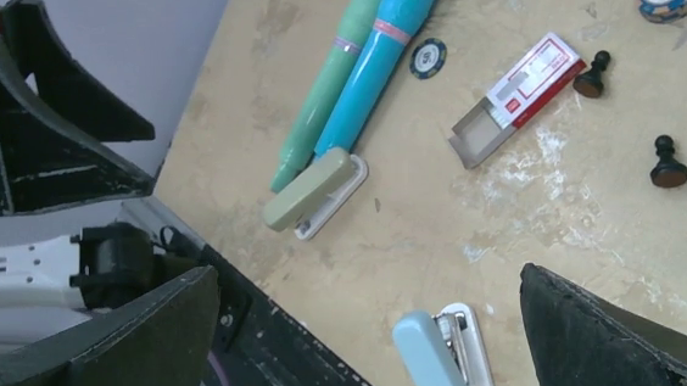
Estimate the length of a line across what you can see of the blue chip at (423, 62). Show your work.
Physical size ≈ 3.8 cm
Endpoints: (413, 73), (443, 43)
Size in the image = √((443 - 413)² + (73 - 43)²) = 42 px
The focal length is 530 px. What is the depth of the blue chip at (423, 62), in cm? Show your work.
Distance = focal length · physical size / size in the image = 530 · 3.8 / 42 = 48.0 cm
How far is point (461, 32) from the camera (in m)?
0.474
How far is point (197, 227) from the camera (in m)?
0.693
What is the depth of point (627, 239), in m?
0.343
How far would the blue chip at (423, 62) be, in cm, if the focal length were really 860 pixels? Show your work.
Distance = focal length · physical size / size in the image = 860 · 3.8 / 42 = 77.8 cm
